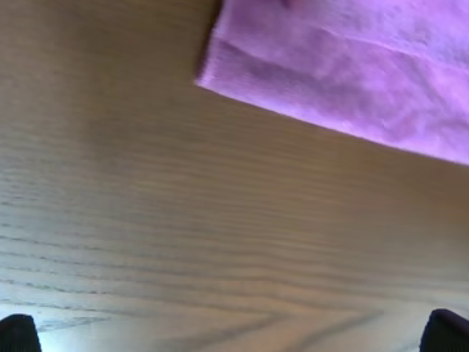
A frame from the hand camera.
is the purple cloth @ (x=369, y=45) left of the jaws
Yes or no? No.
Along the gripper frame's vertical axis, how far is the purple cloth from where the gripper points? It's 4 centimetres up.
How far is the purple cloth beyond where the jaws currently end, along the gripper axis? Roughly 19 centimetres.
